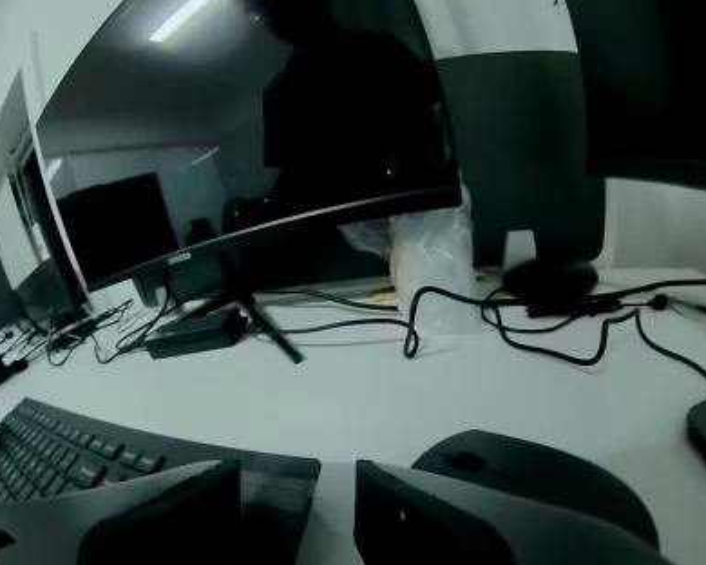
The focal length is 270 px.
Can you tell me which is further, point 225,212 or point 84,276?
point 84,276

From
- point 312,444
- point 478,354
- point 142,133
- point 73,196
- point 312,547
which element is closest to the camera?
point 312,547

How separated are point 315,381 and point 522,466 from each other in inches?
6.00

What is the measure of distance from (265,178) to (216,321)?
16.8 cm

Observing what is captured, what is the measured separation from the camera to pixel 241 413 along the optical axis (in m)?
0.176

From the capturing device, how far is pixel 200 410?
18.3 cm

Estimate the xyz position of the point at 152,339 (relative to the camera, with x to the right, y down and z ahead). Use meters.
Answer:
(-0.250, 0.066, 0.279)

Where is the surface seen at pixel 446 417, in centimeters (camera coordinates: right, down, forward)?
(5.9, 7.8, 15.3)

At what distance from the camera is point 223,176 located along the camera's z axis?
254mm

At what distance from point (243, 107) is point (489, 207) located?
0.912 ft

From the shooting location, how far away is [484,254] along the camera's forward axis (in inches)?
13.32

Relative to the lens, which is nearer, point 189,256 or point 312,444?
point 312,444

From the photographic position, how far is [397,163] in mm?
219

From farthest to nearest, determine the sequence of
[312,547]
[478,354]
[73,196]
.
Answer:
[73,196] → [478,354] → [312,547]

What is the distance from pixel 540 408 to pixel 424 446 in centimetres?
7.7

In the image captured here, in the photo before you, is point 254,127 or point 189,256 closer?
point 254,127

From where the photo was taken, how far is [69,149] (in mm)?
281

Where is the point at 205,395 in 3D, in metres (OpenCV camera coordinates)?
(-0.128, 0.098, 0.202)

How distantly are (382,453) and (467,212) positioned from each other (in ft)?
0.677

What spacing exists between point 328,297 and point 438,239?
6.34 inches

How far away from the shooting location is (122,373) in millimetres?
261

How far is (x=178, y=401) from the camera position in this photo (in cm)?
19.8

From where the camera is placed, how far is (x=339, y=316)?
30.8 centimetres
